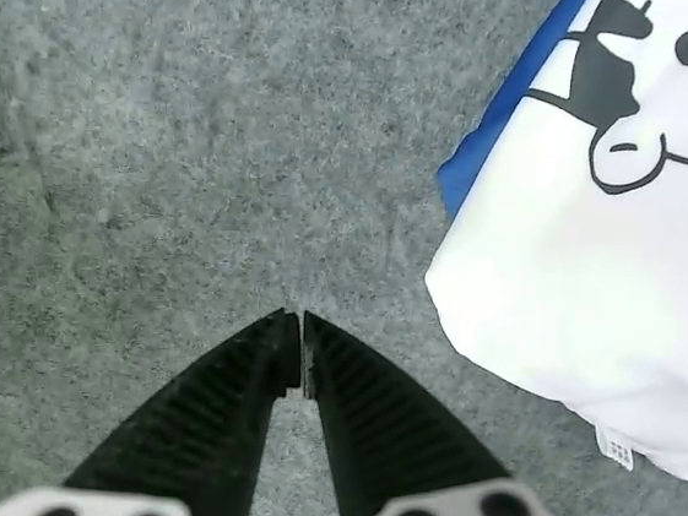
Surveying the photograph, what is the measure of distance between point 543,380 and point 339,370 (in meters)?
0.11

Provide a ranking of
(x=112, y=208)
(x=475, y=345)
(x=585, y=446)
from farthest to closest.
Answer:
(x=585, y=446), (x=112, y=208), (x=475, y=345)

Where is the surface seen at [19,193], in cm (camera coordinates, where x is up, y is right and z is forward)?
(2.6, -13.1, 22.4)

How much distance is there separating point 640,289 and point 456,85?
97 mm

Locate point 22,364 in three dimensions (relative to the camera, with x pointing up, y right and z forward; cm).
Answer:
(-4.8, -14.4, 24.8)

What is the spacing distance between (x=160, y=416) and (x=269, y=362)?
26mm

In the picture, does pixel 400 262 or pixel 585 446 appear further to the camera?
pixel 585 446

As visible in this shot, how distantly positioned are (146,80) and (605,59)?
0.519 ft

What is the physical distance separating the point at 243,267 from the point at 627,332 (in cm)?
14.6

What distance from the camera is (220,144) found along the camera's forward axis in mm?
217

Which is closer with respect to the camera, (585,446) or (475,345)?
(475,345)

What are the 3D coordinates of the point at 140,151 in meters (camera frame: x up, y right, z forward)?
(0.042, -0.080, 0.218)

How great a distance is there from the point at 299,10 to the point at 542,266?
0.412 feet

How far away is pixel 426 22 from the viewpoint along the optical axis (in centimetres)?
20.5

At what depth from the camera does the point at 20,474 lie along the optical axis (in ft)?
0.87

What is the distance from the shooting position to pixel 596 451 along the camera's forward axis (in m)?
0.26

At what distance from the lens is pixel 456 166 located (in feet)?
0.67

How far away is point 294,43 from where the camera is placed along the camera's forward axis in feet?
0.68

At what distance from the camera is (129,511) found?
0.246ft

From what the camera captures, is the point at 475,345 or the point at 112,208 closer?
the point at 475,345

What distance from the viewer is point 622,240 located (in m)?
0.18

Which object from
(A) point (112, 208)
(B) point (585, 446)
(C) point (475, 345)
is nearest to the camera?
(C) point (475, 345)

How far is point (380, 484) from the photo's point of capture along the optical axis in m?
0.09
